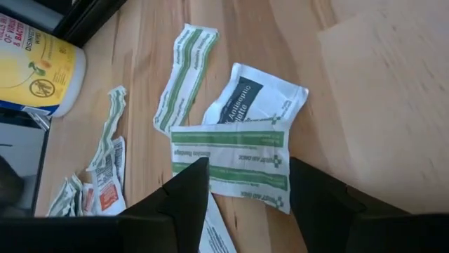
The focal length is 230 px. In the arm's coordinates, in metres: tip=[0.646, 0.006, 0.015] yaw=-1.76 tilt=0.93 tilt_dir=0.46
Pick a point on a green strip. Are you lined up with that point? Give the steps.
Green strip: pixel (231, 158)
Spot straight below the gripper: (260, 167)
Gap right in the image ≈ -0.018 m
Gap up in the image ≈ 0.007 m
Image right, in the arm's axes = (cos(yaw), sin(yaw)) = (cos(-1.76), sin(-1.76)) = (-0.188, -0.982)
Image up, in the arm's axes = (-sin(yaw), cos(yaw)) = (0.982, -0.188)
Move = gap right · image right + gap up · image up = -0.018 · (-0.188, -0.982) + 0.007 · (0.982, -0.188) = (0.010, 0.016) m
Target = tip + move = (0.646, 0.006) + (0.010, 0.016) = (0.656, 0.022) m
Distance to move = √(0.010² + 0.016²) = 0.019 m
Lined up (within 0.02 m)? 0.019 < 0.02, so yes
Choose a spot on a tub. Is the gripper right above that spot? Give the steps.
Tub: pixel (31, 64)
Spot straight below the gripper: (260, 167)
Gap right in the image ≈ -0.258 m
Gap up in the image ≈ 0.134 m
Image right, in the arm's axes = (cos(yaw), sin(yaw)) = (cos(-1.76), sin(-1.76)) = (-0.188, -0.982)
Image up, in the arm's axes = (-sin(yaw), cos(yaw)) = (0.982, -0.188)
Move = gap right · image right + gap up · image up = -0.258 · (-0.188, -0.982) + 0.134 · (0.982, -0.188) = (0.180, 0.228) m
Target = tip + move = (0.646, 0.006) + (0.180, 0.228) = (0.826, 0.234) m
Distance to move = √(0.180² + 0.228²) = 0.290 m
Lined up (within 0.02 m)? 0.290 ≥ 0.02, so no
